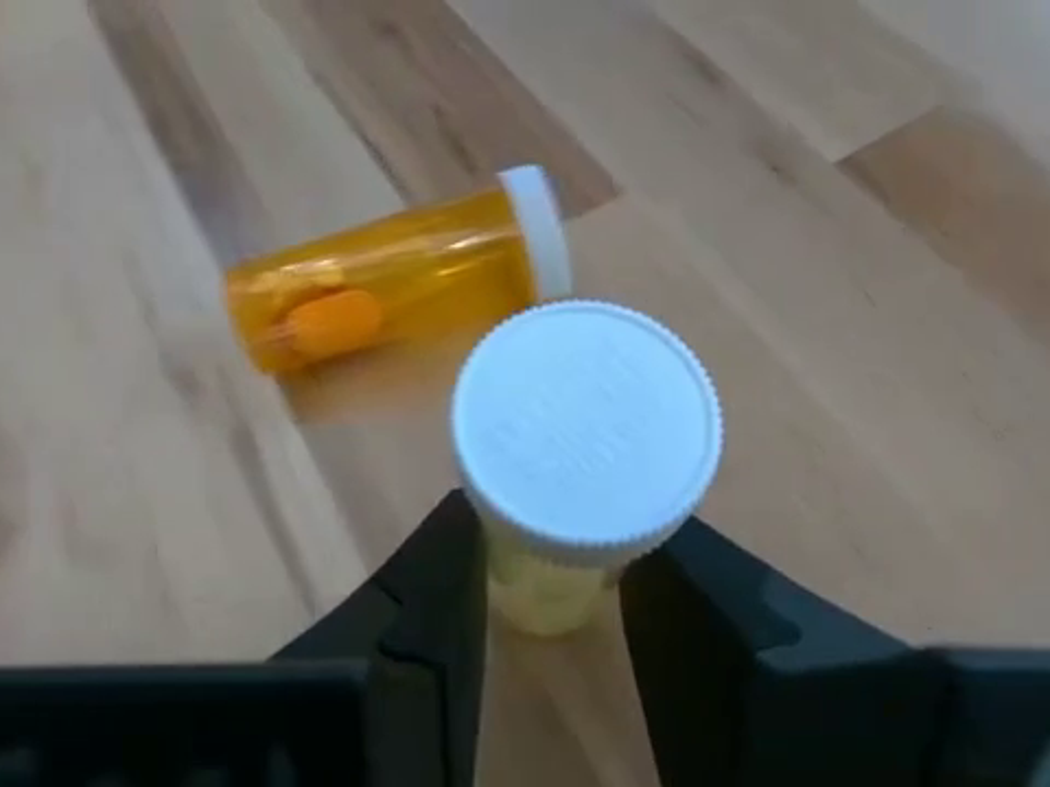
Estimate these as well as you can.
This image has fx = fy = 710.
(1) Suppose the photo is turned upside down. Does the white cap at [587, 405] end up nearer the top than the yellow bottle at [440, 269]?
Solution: Yes.
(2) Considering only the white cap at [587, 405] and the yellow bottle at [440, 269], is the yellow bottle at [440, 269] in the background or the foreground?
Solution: The background.
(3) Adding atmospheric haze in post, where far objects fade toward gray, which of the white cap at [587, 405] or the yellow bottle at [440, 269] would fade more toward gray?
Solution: The yellow bottle.
